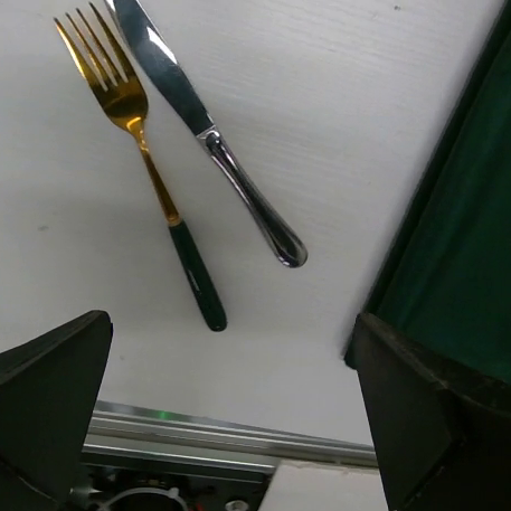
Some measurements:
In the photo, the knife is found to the left of the gripper.
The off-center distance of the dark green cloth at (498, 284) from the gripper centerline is 16.7 cm to the right.
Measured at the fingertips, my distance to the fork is 14.0 cm.
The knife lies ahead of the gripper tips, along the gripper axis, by 13.2 cm.
